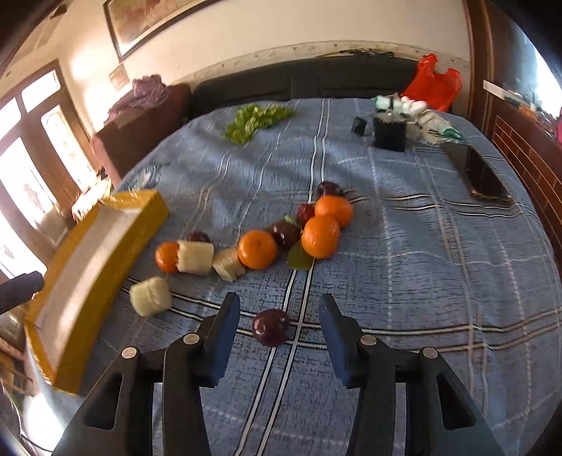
what depth is pixel 263,297 at
I need it in mm.
=> roughly 179 mm
How far are pixel 249,111 and pixel 229,100 from each other? I need it in mm.
=> roughly 1127 mm
Which sits in front relative to the camera, pixel 348,308 or pixel 229,100?
=> pixel 348,308
how far pixel 263,297 from pixel 430,261
I need it in mm.
=> roughly 153 mm
Depth estimate for pixel 430,261, please. I need it in mm.
=> roughly 159 mm
Estimate the distance from the camera to pixel 249,111. I need it in mm.
=> roughly 457 mm
Along the viewing direction, how far away is pixel 217,340? I need it in mm.
=> roughly 80 mm
